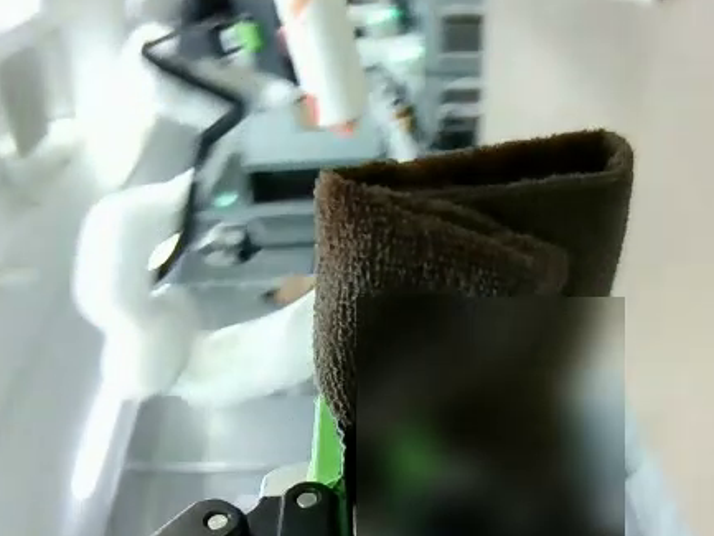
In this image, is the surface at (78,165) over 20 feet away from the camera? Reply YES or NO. NO
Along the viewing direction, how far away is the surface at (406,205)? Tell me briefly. Somewhere near 0.4 feet.
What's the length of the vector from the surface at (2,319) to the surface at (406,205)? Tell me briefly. About 9.2 feet apart.
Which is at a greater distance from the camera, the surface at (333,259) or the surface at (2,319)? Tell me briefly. Farther: the surface at (2,319)
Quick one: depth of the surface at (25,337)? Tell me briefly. Roughly 8.4 feet from the viewpoint.
